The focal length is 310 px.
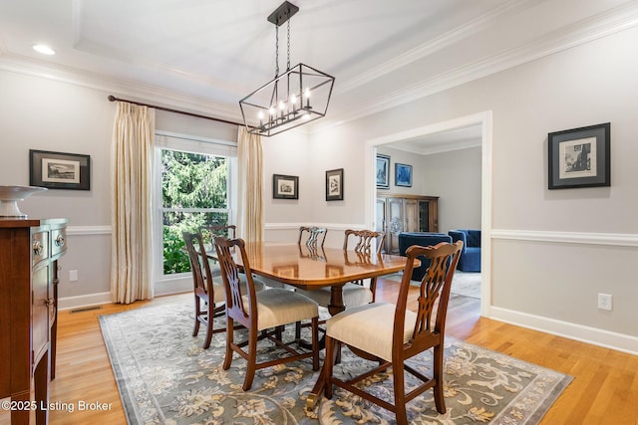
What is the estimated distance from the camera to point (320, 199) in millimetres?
5309

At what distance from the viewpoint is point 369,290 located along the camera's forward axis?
262cm

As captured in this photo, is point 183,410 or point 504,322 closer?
point 183,410

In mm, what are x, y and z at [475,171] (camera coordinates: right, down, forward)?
(3513, -920, 6898)

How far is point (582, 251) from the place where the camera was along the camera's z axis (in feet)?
8.48

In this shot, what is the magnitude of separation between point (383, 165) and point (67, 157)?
206 inches

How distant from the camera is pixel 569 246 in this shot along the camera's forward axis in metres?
2.65

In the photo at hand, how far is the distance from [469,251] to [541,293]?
2.81 meters

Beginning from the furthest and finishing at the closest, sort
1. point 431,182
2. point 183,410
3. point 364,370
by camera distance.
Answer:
1. point 431,182
2. point 364,370
3. point 183,410

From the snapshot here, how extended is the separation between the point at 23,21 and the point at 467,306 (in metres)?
5.10

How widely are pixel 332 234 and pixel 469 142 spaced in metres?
4.19

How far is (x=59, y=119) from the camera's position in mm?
3373

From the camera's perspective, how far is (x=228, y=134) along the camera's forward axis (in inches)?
182

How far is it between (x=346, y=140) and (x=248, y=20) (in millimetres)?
2513

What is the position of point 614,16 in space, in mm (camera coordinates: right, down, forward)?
(2297, -1526, 2381)

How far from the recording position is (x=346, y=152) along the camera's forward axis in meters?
4.87

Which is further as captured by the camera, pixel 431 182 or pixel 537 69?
pixel 431 182

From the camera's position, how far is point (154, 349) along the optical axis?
2.38 meters

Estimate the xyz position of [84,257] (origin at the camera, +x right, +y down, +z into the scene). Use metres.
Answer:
(-2.68, 0.51, 3.50)

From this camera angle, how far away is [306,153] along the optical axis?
5.48 m

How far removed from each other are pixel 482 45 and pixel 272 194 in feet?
11.2

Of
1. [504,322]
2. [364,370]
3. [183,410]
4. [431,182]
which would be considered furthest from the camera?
[431,182]

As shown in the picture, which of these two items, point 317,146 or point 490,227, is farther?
point 317,146
